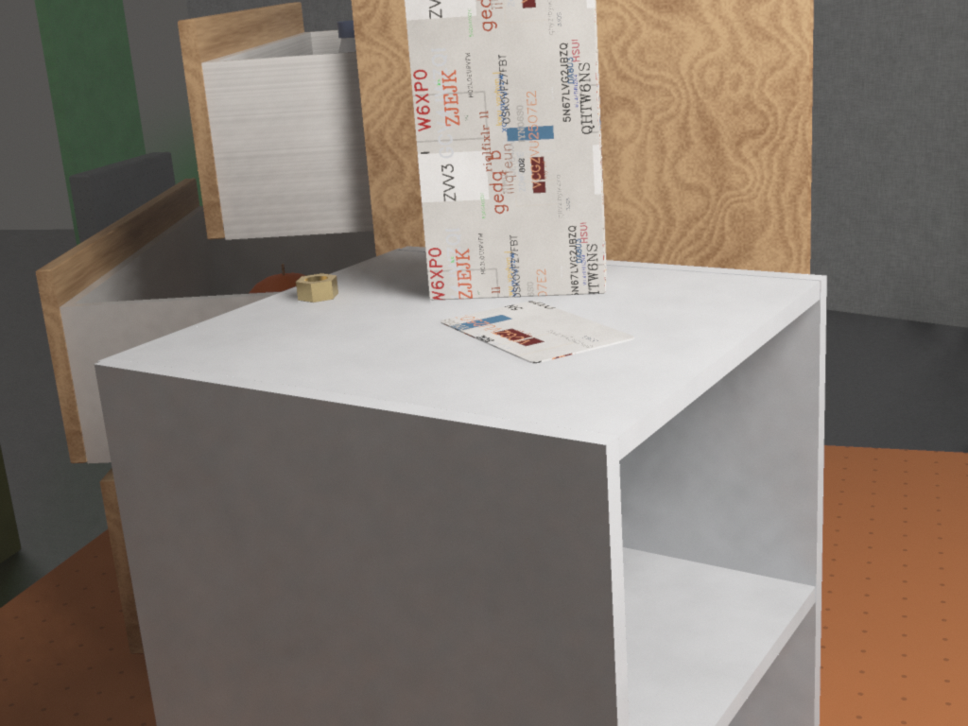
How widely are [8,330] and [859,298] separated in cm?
315.6

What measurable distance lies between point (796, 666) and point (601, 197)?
28.9cm

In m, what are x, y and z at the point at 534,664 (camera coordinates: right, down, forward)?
(0.019, 0.116, 0.474)

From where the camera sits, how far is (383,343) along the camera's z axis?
56.4 cm

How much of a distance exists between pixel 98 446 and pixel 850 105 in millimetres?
3524

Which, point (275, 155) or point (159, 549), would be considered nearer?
point (159, 549)

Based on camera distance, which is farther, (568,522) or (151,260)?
(151,260)

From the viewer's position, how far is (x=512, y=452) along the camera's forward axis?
44.9 cm

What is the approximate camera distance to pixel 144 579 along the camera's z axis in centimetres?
59.1

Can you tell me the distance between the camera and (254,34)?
3.273 feet

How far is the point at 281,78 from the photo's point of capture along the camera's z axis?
0.837m

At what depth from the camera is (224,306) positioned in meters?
0.888

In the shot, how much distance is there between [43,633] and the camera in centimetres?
104.5

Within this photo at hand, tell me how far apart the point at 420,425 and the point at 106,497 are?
54.1cm

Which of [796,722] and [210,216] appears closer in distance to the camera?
[796,722]

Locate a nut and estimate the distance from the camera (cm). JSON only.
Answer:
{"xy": [317, 287], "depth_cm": 64.3}

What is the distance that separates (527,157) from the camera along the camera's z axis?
0.603 metres

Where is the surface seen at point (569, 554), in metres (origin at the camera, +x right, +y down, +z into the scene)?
(0.031, 0.070, 0.449)
